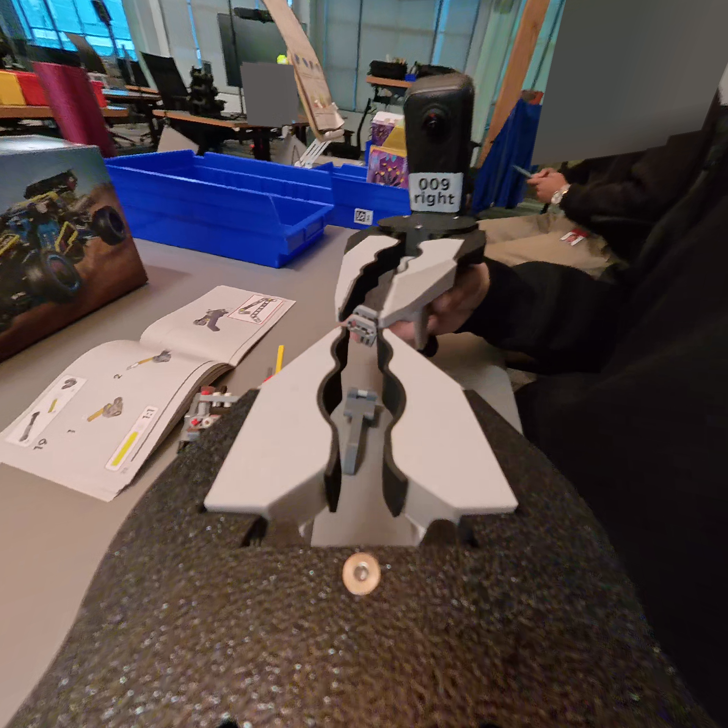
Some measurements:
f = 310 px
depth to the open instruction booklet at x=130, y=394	22.6 cm
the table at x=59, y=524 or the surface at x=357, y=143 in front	The table at x=59, y=524
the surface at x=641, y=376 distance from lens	20.0 cm
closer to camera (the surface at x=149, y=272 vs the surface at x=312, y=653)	The surface at x=312, y=653
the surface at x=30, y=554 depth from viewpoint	16.2 cm
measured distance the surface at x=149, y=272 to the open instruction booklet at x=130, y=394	25.7 cm
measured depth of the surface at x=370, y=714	3.7 cm
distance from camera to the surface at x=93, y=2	434.8 cm
